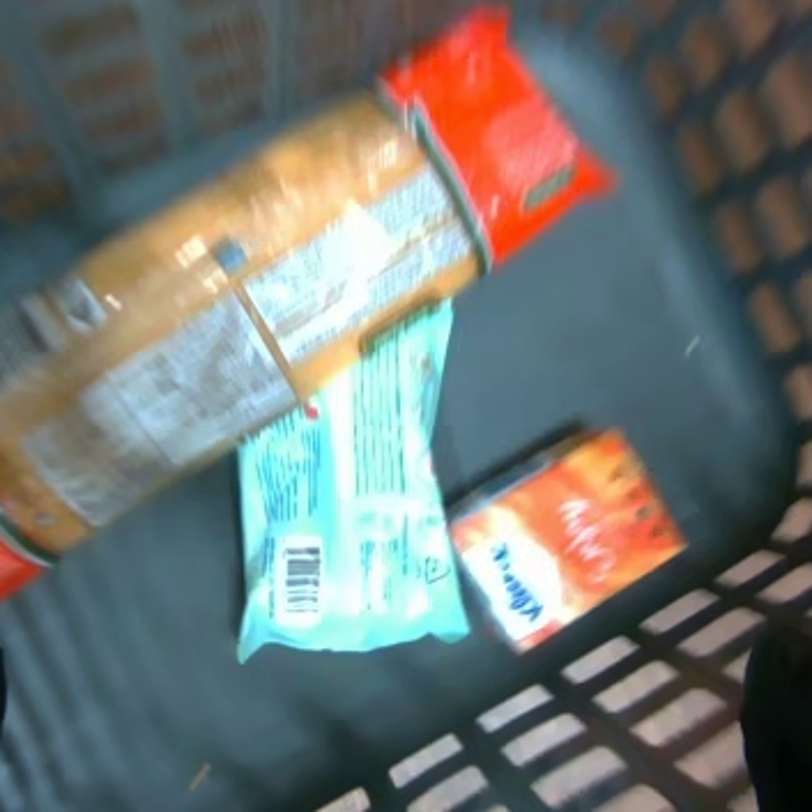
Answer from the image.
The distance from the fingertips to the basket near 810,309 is 0.254 metres.
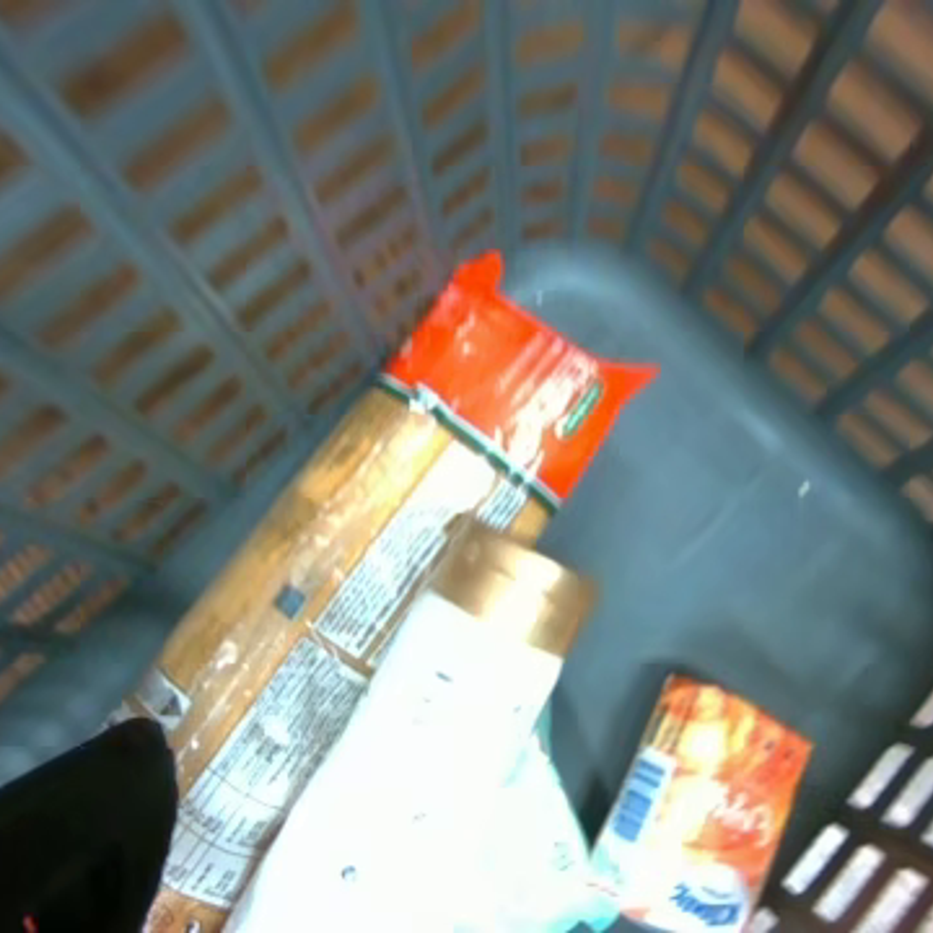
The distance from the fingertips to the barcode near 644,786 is 0.188 metres.
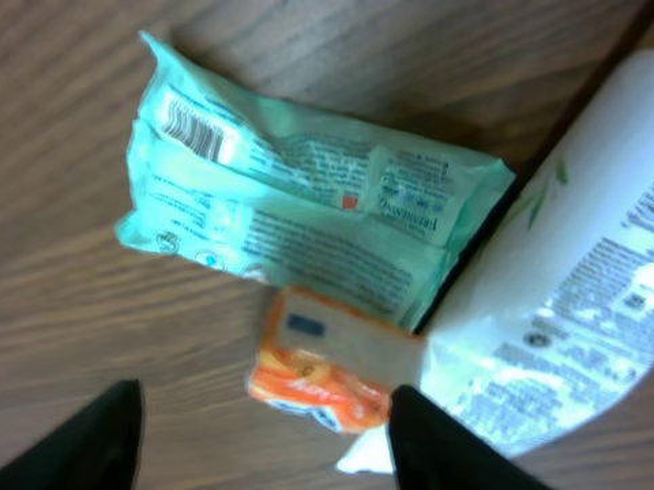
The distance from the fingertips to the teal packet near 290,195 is 0.074 metres.
